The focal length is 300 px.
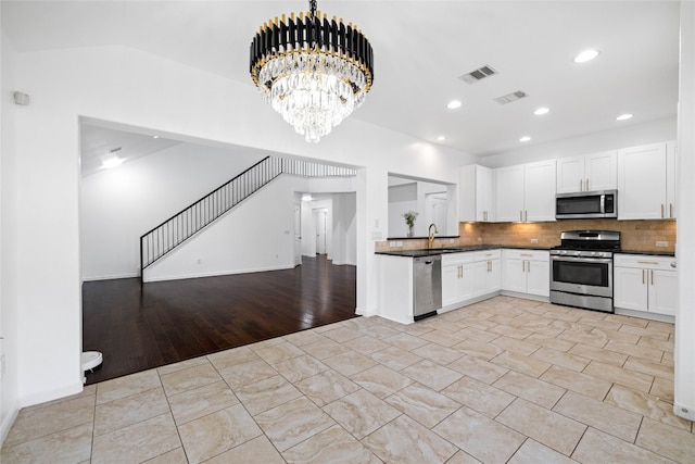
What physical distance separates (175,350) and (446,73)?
4080mm

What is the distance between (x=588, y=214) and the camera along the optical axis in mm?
4883

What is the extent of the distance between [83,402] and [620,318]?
6.21m

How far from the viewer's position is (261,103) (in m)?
3.40

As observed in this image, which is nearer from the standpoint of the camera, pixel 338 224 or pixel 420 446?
pixel 420 446

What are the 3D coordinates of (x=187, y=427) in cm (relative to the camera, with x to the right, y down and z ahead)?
(-107, 130, 200)

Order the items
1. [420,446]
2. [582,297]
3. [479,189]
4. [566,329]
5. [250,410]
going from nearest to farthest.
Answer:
[420,446]
[250,410]
[566,329]
[582,297]
[479,189]

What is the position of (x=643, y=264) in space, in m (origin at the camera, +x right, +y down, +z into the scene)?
(4.17, 0.46, 4.22)

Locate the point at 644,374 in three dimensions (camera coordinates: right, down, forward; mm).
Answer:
(2658, 1273, 2684)

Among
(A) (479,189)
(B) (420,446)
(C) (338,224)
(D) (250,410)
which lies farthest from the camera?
(C) (338,224)

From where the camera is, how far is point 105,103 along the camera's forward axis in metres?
2.53

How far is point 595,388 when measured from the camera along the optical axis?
246 cm

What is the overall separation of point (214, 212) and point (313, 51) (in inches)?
327

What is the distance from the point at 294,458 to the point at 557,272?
5.03 meters

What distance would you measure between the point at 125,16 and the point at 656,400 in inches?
192

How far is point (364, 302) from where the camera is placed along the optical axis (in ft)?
14.7

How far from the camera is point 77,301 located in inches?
96.3

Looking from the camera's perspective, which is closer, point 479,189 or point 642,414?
point 642,414

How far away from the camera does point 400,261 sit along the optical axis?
13.9 ft

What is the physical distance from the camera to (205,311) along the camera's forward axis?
4723 mm

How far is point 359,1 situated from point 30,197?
281 cm

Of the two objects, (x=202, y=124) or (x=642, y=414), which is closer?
(x=642, y=414)

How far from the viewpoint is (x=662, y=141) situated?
4457 millimetres
